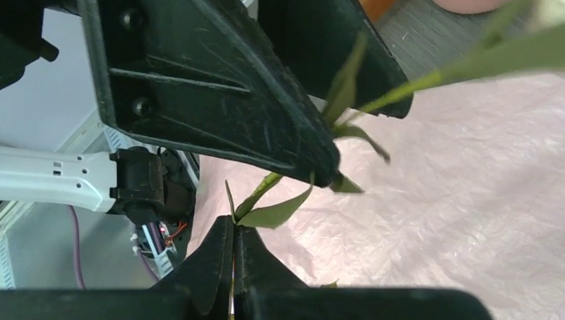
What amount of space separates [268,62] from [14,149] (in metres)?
0.406

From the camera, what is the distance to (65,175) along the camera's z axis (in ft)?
1.350

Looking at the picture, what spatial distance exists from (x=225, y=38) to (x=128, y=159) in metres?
0.397

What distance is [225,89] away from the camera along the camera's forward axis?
12.1 cm

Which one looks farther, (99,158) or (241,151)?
(99,158)

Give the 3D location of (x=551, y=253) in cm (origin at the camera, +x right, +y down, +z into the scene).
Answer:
(24.7, 8.7, 37.9)

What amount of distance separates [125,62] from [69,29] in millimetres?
607

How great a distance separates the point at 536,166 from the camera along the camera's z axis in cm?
40.6

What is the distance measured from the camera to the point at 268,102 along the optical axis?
0.385ft

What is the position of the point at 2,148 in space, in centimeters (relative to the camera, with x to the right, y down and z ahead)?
(-30.5, -1.3, 38.8)

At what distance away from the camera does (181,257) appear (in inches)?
21.69

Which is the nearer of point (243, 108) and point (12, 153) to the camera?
point (243, 108)

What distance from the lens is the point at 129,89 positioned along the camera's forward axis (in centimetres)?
12.7

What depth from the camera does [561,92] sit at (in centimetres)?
41.7

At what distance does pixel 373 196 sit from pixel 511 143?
0.148 meters

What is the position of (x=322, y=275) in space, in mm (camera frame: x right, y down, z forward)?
(46, 138, 459)

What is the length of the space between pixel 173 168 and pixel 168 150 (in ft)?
0.103

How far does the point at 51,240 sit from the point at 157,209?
36.5 centimetres

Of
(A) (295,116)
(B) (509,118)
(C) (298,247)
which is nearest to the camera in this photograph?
(A) (295,116)

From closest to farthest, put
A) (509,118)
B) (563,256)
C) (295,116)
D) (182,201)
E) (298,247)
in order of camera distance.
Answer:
(295,116), (563,256), (509,118), (298,247), (182,201)

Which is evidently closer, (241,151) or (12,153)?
(241,151)

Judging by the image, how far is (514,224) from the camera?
0.398 metres

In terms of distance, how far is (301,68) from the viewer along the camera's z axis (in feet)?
0.575
